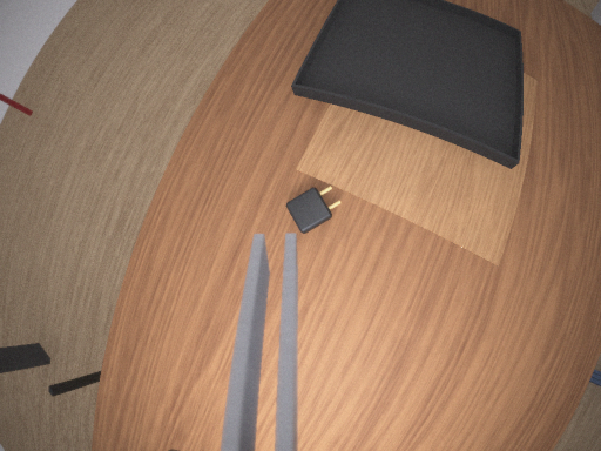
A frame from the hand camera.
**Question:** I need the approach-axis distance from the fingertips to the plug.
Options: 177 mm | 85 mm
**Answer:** 177 mm

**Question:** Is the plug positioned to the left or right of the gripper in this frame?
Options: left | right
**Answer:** right

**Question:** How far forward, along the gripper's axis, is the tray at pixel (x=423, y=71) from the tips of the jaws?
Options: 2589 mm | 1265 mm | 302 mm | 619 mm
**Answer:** 302 mm

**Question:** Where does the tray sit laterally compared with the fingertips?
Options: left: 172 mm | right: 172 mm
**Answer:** right: 172 mm

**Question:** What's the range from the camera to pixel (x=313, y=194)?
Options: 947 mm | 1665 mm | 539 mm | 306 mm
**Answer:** 306 mm

